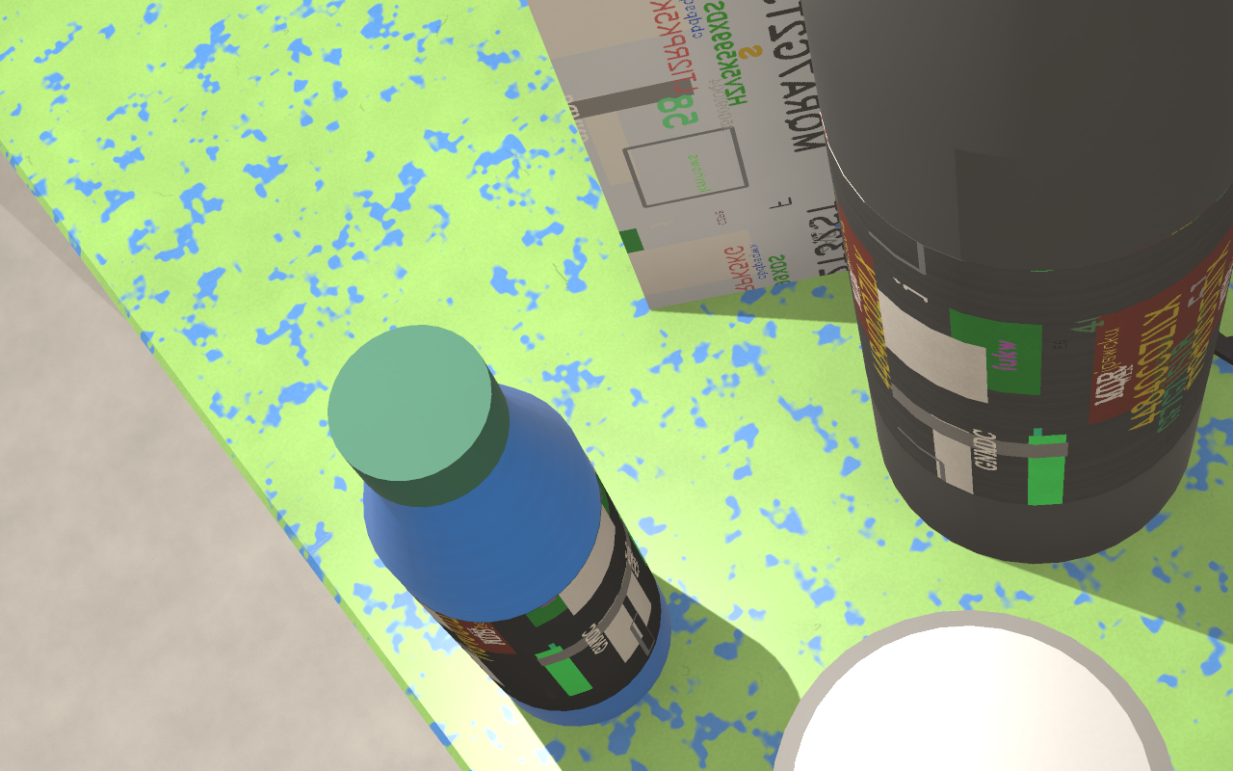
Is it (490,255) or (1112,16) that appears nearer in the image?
(1112,16)

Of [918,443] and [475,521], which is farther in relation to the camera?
[918,443]

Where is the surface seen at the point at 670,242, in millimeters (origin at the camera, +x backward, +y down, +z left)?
(-456, -35, -13)

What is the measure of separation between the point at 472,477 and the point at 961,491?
0.428 feet

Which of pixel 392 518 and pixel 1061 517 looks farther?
pixel 1061 517

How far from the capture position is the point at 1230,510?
43.6 centimetres

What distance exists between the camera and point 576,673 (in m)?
0.408

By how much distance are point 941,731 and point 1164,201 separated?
9.3 centimetres

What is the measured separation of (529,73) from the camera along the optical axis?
1.725ft

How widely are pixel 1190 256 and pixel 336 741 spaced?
3.309ft

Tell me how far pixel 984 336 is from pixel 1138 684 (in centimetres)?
13.0

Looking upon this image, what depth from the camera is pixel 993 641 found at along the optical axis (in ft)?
1.019

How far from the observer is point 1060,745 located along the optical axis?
0.301 metres

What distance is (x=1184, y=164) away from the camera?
0.284 meters

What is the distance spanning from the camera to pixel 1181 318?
1.110 ft

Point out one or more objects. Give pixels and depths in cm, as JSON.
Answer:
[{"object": "bottle", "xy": [499, 526], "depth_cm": 34.4}]

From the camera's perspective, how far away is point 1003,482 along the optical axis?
0.395m

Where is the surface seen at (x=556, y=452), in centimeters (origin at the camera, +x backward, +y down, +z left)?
(-35.4, 1.3, 1.1)
